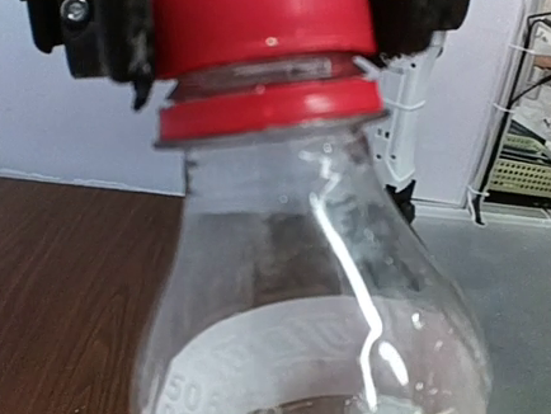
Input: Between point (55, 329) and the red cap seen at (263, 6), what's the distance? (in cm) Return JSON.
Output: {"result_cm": 48.7}
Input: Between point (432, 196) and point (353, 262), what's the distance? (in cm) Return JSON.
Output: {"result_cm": 77.8}
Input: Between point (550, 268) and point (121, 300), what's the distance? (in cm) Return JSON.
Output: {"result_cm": 67.7}
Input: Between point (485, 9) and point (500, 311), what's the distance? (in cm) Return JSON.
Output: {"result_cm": 48.5}
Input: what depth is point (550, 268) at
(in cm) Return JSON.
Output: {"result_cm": 62.8}
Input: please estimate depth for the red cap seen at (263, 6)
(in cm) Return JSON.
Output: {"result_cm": 5.1}
